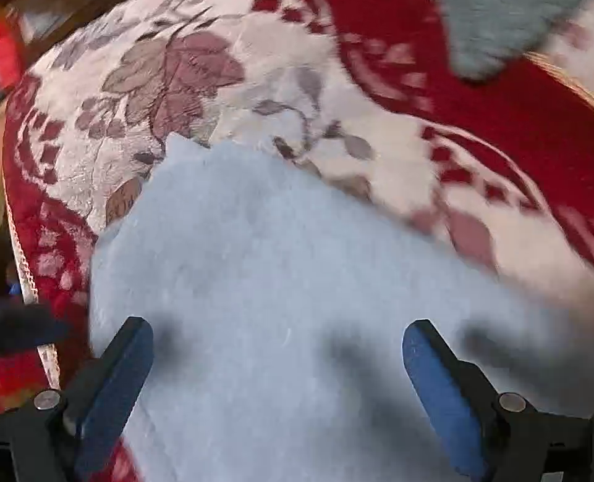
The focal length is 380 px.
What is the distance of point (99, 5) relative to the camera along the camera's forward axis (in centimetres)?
97.0

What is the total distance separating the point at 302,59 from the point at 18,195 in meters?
0.33

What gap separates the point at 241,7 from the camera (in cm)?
35.7

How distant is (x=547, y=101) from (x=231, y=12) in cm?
32.6

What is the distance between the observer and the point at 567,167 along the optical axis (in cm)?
21.5

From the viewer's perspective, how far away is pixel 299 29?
1.107ft

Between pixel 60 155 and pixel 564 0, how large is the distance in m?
0.49

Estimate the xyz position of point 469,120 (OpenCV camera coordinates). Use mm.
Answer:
(134, -91, 260)

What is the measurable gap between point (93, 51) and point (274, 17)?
0.802 feet

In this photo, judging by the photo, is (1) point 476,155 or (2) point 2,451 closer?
(2) point 2,451

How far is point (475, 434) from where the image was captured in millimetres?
70

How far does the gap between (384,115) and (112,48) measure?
0.34 meters

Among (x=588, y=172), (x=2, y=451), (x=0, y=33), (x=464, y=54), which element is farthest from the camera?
(x=0, y=33)

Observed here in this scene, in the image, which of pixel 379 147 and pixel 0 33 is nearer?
pixel 379 147

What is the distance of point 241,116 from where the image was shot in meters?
0.32

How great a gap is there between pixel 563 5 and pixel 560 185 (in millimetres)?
151

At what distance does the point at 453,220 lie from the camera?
0.747 ft

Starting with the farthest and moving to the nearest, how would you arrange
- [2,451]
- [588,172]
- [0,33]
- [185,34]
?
[0,33] → [185,34] → [588,172] → [2,451]

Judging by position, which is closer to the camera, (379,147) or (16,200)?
(379,147)

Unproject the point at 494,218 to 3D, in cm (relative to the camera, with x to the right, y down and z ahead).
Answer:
(12.6, -1.3, 21.9)

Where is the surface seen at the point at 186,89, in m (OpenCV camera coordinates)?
(-0.104, -0.143, 0.329)

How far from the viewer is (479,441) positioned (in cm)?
6.7

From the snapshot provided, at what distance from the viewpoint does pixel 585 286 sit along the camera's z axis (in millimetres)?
179
